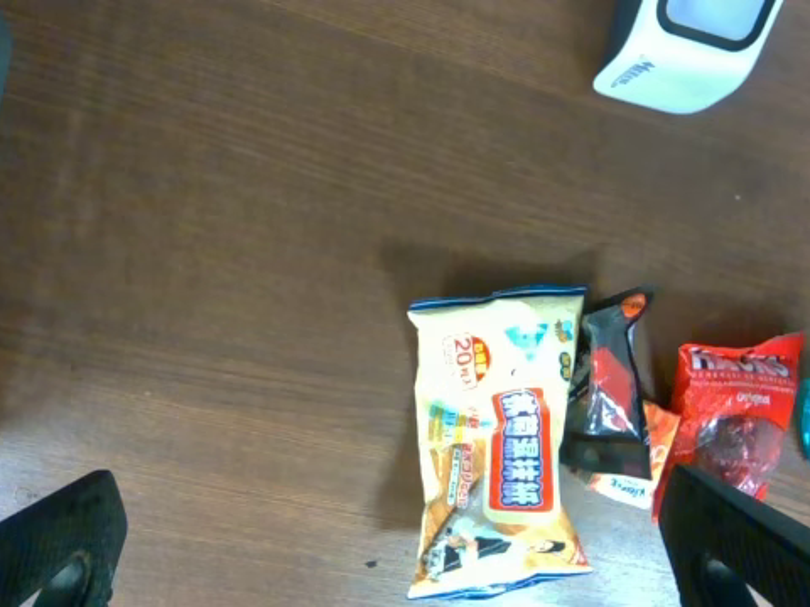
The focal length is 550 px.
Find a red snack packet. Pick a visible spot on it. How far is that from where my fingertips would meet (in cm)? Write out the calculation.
Where the fingertips would meet: at (391, 499), depth ≈ 9.5 cm
Red snack packet: at (734, 395), depth ≈ 40.0 cm
Forward = object depth - fingertip depth = 40.0 - 9.5 = 30.5 cm
Right of the fingertips ≈ 24.9 cm
Down from the fingertips ≈ 3.3 cm
Distance = √(forward² + right² + down²) = √(30.5² + 24.9² + 3.3²) = 39.5 cm
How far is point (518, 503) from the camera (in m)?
0.36
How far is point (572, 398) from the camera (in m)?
0.39
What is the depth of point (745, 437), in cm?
40.4
